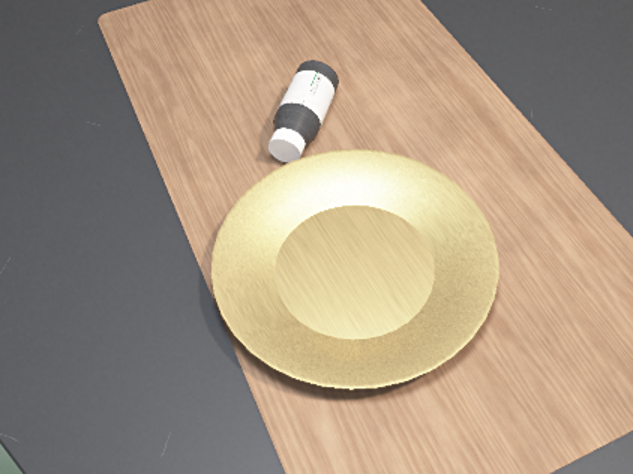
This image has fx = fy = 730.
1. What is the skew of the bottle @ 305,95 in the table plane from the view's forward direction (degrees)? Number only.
22
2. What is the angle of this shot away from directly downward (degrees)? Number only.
36
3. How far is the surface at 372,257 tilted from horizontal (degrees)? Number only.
0
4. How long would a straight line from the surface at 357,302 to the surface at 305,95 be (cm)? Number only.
20.1
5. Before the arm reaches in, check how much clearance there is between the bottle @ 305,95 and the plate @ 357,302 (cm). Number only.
0.6
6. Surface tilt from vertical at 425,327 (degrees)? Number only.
69
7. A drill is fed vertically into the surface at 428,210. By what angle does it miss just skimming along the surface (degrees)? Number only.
68
